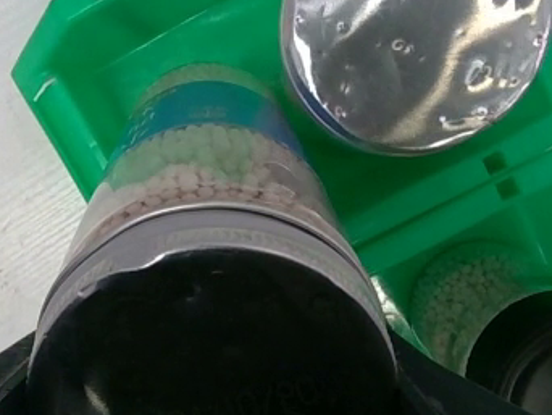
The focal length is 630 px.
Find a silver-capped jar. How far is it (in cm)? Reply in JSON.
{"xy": [415, 15], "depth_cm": 12.9}
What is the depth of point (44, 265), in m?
0.300
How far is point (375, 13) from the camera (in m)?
0.129
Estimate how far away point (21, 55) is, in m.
0.236
